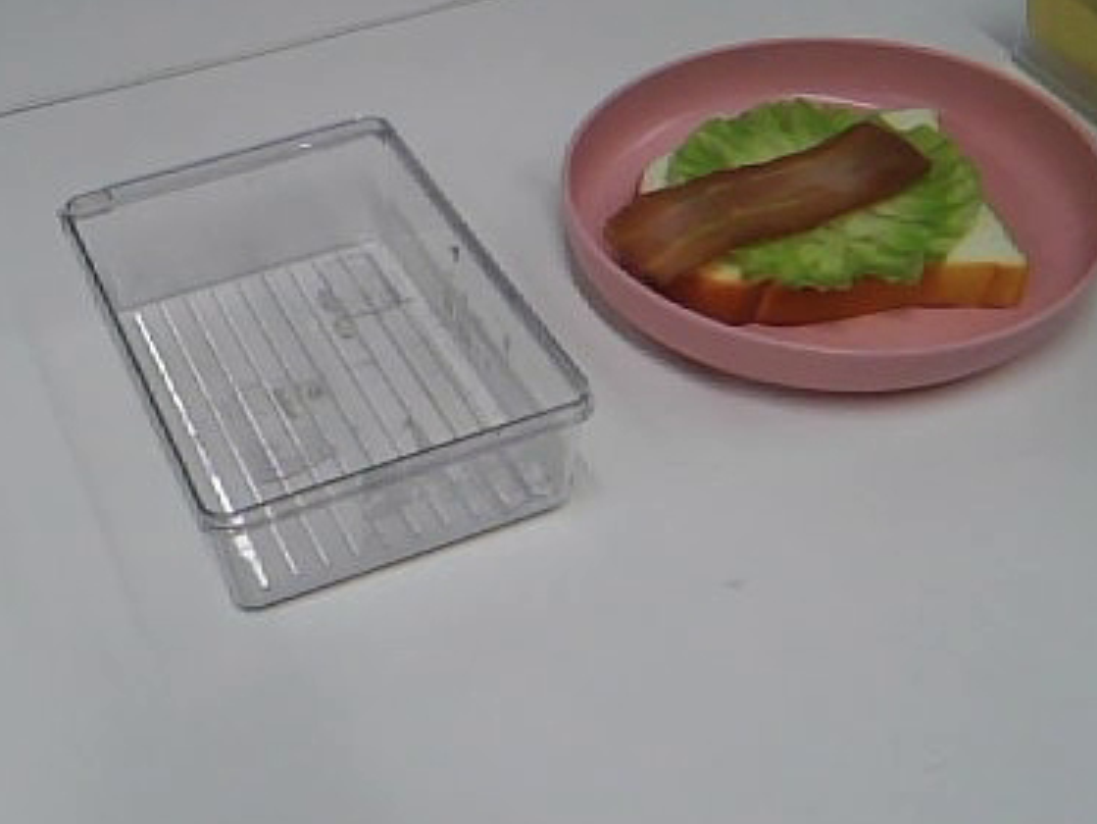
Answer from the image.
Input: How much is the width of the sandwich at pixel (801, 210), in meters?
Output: 0.140 m
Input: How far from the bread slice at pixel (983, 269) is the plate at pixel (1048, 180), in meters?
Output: 0.072 m
